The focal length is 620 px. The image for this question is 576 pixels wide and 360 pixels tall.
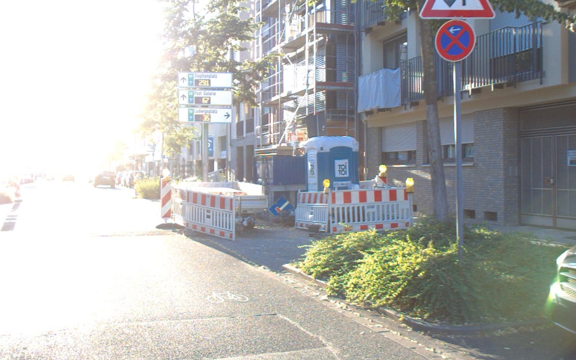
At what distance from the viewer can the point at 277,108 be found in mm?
28301

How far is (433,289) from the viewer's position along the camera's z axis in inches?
246

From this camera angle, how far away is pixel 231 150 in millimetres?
41918

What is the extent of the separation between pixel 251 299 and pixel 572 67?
9413 millimetres

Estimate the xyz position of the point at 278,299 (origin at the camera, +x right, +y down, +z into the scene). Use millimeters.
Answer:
(-115, 1404, 7683)

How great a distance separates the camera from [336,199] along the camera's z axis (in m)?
14.2

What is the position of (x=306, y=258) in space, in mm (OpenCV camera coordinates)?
(309, 1223, 10163)

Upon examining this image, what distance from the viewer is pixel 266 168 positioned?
62.2 feet

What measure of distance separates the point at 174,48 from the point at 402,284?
1965 cm

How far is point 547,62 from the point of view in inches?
540

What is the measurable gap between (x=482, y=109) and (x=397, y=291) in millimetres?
10959

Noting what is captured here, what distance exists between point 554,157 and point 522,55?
7.93 ft

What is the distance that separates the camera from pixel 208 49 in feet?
83.1

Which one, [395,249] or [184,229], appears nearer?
[395,249]

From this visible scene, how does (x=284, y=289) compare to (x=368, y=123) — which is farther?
(x=368, y=123)

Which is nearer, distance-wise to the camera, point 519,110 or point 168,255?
point 168,255

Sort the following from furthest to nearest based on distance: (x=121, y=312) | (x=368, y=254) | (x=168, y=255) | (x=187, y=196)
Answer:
1. (x=187, y=196)
2. (x=168, y=255)
3. (x=368, y=254)
4. (x=121, y=312)

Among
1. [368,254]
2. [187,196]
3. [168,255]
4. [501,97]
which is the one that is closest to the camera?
[368,254]

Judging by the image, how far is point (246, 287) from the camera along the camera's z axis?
8471 millimetres

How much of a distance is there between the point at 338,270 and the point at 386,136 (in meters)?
13.7

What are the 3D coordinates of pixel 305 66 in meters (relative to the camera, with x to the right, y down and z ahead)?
(0.71, -4.48, 25.64)

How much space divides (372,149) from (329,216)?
26.6ft

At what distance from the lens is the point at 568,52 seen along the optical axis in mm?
13319
